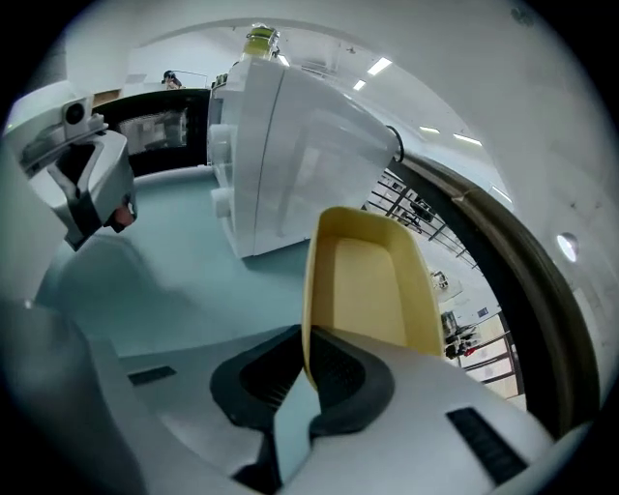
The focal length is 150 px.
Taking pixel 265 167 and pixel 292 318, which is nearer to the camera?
pixel 265 167

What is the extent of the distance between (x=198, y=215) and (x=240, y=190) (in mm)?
221

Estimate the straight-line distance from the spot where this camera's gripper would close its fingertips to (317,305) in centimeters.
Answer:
2.8

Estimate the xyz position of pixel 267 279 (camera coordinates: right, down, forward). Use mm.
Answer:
(-71, 47, 239)

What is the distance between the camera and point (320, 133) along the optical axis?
0.430ft

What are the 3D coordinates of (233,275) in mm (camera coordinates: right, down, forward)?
(-124, 38, 222)

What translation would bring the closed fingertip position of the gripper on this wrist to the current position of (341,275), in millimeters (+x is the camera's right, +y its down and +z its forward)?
(40, -30, 38)

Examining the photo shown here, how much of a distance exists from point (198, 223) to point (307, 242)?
235 mm

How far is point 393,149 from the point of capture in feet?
0.736

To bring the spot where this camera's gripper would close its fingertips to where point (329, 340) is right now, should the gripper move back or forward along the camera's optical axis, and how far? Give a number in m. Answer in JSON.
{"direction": "back", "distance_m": 0.026}

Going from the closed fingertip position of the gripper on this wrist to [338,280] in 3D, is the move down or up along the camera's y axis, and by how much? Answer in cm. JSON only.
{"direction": "up", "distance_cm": 2.4}

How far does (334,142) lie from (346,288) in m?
0.168

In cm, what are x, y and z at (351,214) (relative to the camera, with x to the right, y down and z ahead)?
(4.4, -4.0, 14.8)

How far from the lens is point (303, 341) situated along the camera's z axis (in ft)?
0.309

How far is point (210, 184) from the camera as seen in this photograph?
1.157ft

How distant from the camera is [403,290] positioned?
14.1 centimetres

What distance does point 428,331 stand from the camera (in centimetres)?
11.0

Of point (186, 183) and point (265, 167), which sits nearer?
point (265, 167)

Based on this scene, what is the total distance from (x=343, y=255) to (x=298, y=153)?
12.0 centimetres

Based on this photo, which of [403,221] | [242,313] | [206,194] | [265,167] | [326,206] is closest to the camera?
[265,167]

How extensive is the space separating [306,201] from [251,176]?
0.309 feet

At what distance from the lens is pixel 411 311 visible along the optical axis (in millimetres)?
129

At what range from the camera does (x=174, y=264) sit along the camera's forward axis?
0.626 ft

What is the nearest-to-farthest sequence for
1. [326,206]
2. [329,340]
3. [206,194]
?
1. [329,340]
2. [326,206]
3. [206,194]

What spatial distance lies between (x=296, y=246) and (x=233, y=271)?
13.2 centimetres

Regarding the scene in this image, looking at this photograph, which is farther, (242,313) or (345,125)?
(242,313)

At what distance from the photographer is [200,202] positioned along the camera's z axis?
297mm
